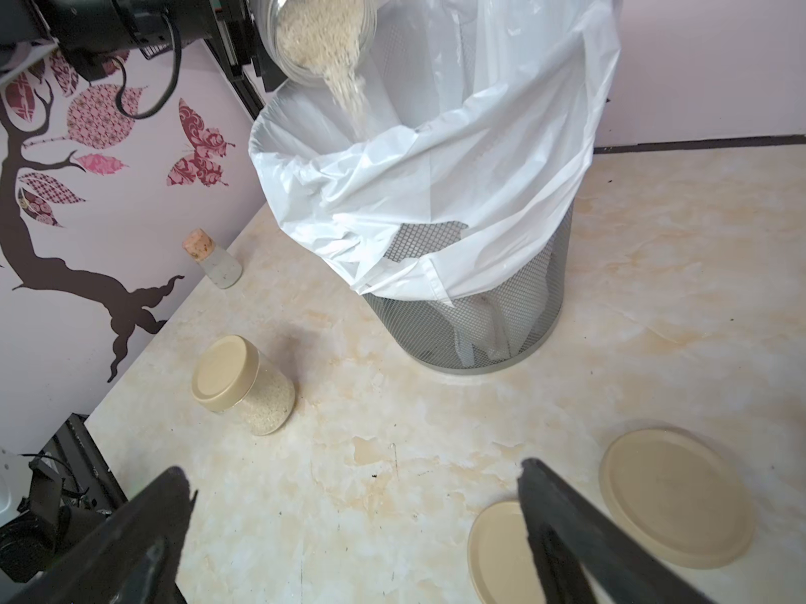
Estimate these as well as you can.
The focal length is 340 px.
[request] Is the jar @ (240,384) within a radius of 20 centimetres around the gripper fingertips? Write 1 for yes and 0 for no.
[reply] 0
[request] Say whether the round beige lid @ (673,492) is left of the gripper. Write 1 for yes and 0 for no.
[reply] 0
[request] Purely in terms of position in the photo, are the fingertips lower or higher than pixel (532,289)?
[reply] lower
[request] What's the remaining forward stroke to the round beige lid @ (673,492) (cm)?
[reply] 10.2
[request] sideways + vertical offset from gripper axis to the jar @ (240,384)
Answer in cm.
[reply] 12.9 to the left; 16.7 down
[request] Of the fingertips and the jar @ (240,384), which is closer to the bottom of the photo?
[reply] the fingertips
